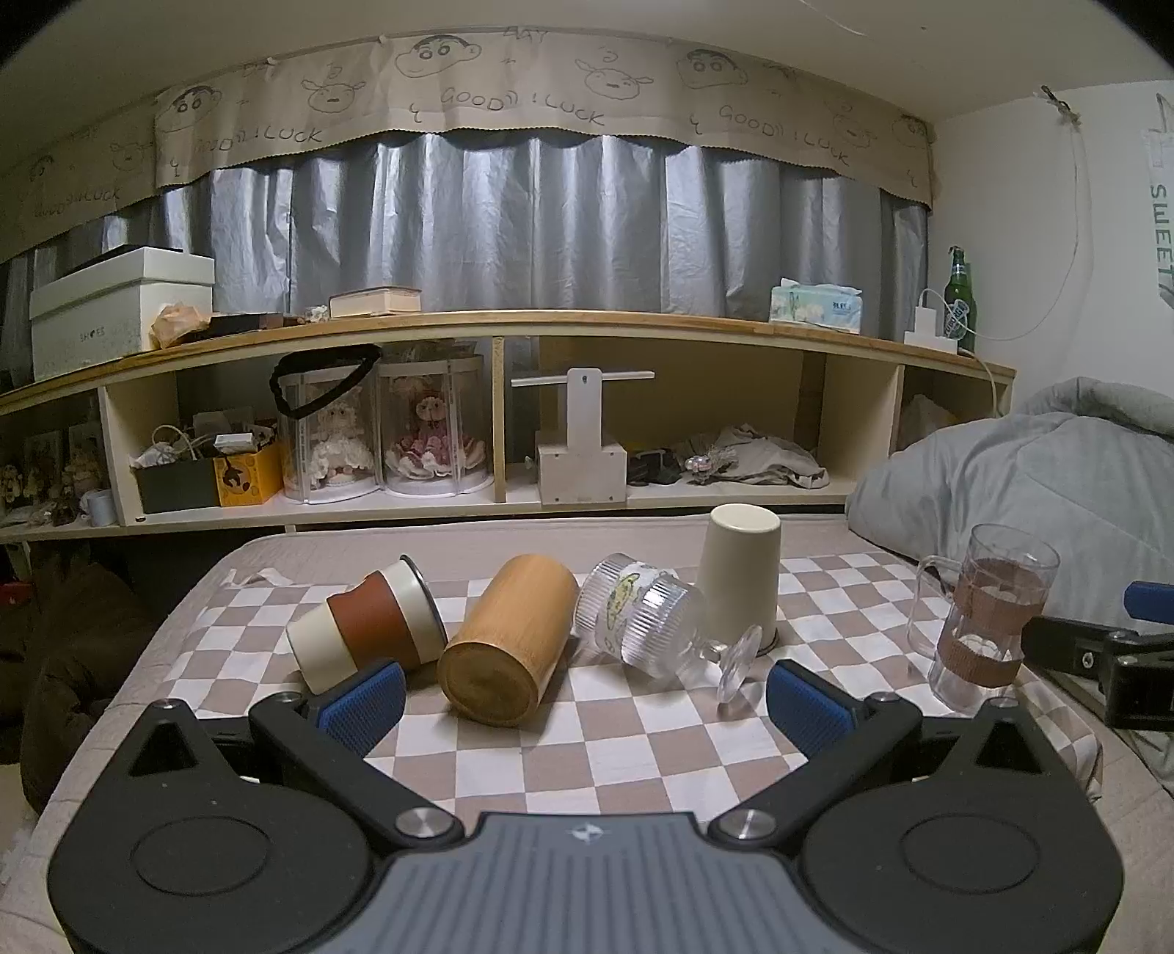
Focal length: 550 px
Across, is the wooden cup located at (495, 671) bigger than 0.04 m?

yes

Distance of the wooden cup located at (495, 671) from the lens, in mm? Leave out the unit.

318

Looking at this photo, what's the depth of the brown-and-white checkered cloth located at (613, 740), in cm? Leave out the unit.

32.7

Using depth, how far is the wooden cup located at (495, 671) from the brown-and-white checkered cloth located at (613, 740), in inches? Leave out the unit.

3.4

